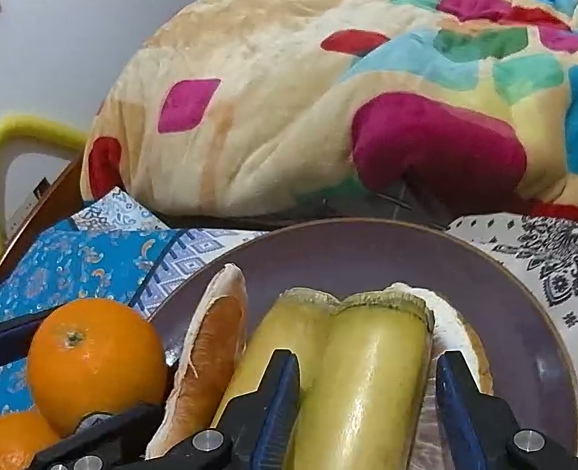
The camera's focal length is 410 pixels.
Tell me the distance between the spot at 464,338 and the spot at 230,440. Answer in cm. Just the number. 9.2
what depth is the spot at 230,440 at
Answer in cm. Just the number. 7.6
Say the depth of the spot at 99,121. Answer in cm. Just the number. 64.5
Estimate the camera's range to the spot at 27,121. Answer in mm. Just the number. 1070
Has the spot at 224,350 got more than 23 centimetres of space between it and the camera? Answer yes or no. no
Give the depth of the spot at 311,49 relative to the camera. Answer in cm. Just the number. 47.2
